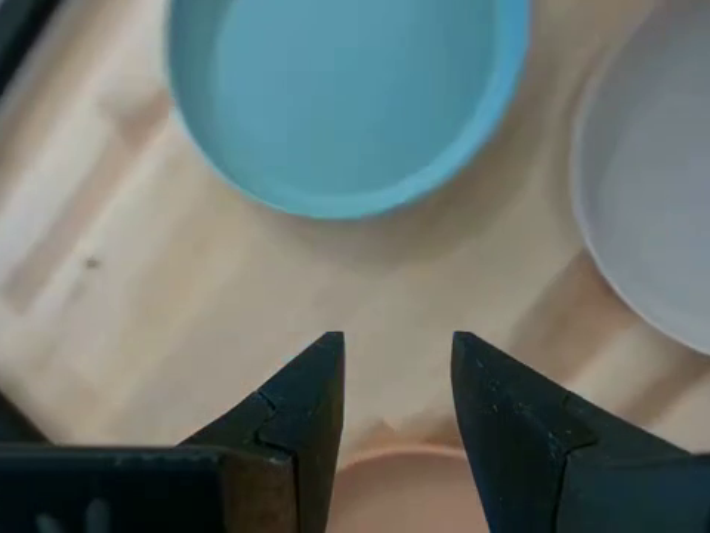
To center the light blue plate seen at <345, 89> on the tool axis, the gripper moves 0.019 m left and 0.059 m up.
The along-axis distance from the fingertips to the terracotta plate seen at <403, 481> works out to 0.117 m.
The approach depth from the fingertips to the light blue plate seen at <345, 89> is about 0.178 m.
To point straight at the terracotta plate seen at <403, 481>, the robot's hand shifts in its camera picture down.
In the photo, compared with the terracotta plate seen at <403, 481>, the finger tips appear higher.
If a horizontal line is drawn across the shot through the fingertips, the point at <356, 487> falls below it.
